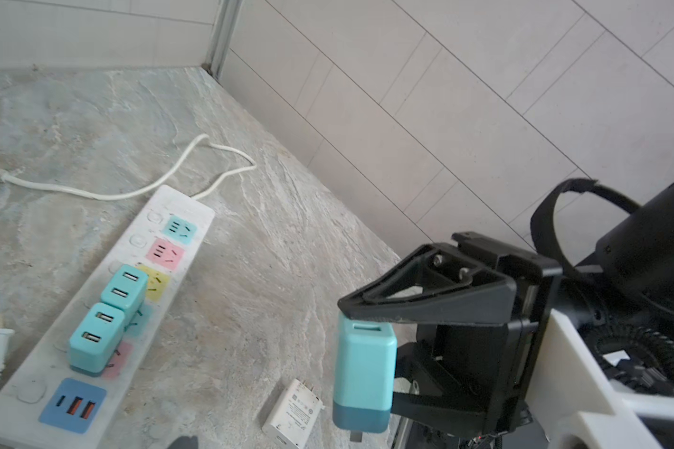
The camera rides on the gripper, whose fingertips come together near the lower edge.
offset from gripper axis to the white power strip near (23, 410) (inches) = 8.4 left, then 4.3 down
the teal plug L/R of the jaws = right
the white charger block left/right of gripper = left
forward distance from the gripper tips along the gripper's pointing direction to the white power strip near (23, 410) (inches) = 4.1
